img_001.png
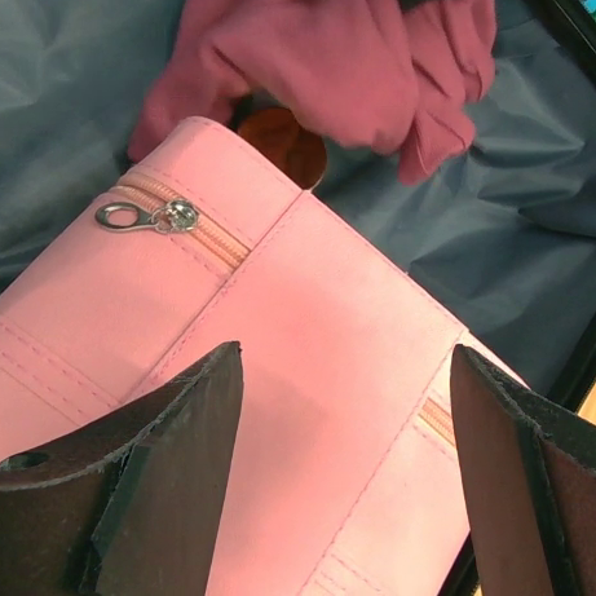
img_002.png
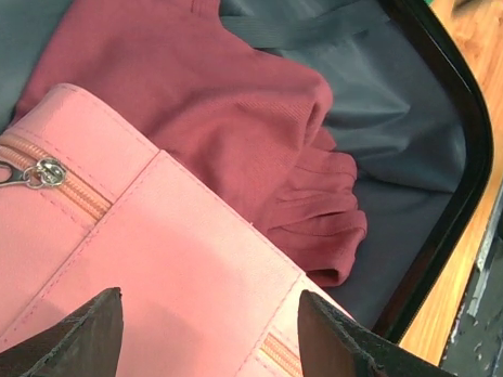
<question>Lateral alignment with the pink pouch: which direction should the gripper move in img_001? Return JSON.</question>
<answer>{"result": "left"}</answer>
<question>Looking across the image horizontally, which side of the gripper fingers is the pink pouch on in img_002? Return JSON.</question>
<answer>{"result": "left"}</answer>
